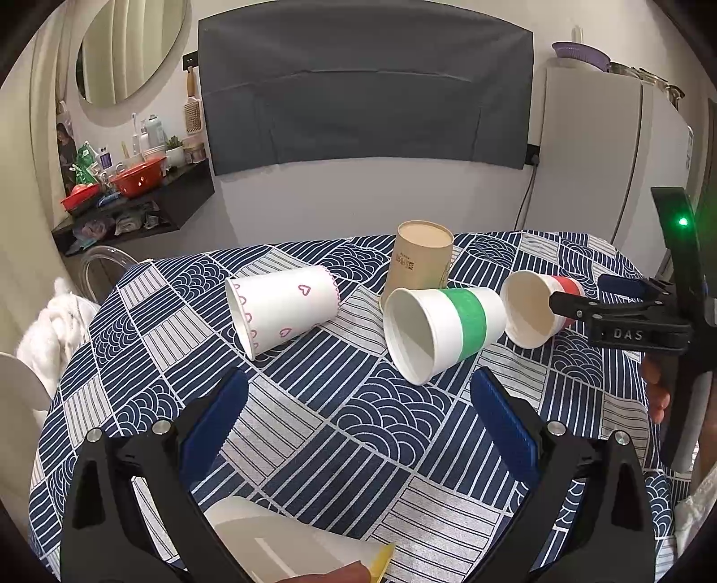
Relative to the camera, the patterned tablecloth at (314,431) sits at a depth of 183 mm.
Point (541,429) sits 64 mm from the camera.
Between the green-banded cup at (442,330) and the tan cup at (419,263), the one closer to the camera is the green-banded cup.
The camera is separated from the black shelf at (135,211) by 631 mm.
